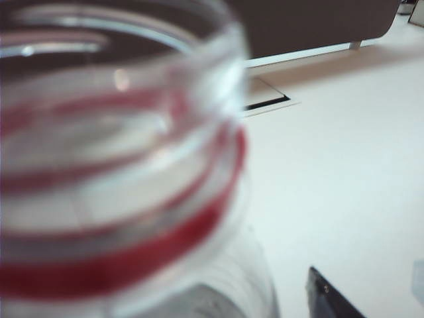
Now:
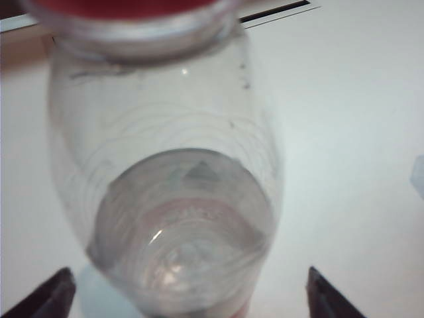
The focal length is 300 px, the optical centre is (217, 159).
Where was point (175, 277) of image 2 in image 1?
out of view
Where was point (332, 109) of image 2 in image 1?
[320, 206]
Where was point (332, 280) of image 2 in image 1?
out of view
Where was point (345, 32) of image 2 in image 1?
[324, 126]
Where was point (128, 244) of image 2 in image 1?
out of view
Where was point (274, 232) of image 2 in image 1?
out of view
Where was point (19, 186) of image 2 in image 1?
out of view
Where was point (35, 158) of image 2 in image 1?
out of view
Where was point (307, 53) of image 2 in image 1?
[289, 146]
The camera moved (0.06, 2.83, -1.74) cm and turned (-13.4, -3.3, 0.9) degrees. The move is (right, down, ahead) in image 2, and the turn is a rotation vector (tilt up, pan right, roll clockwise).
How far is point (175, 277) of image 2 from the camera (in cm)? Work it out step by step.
Same point in image 1: out of view, so can't triangulate
Depth by eye ≈ 21.6 cm
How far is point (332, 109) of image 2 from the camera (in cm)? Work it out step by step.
Same point in image 1: (320, 206)
Lens distortion: small
Corrected for the turn = (320, 206) rotated by (13.4, 3.3, -0.9) degrees = (339, 134)
Parallax in y = 134 − 109 = 25 px
Pixels from centre = 134 − 159 = -25 px
Depth = (focal length × move down − pixels from centre × move ahead) / parallax = (300 × 2.83 − (-25) × (-1.74)) / 25 = (849 − 43.5) / 25 = 805.5 / 25 = 32.2 cm
